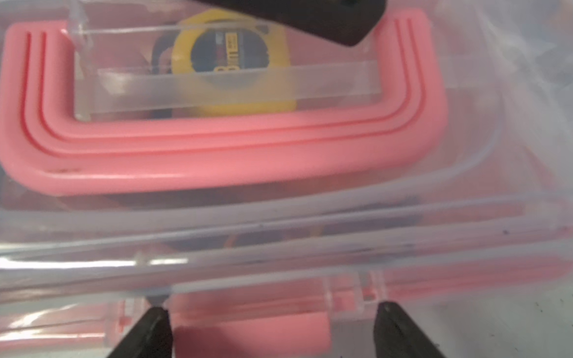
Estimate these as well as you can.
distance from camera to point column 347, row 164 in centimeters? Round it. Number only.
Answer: 10
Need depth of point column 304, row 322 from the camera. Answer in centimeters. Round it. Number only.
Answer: 11
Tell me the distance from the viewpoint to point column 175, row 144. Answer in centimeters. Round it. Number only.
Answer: 9
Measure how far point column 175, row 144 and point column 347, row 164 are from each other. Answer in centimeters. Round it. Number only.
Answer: 5
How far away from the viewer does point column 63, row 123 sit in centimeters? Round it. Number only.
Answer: 9
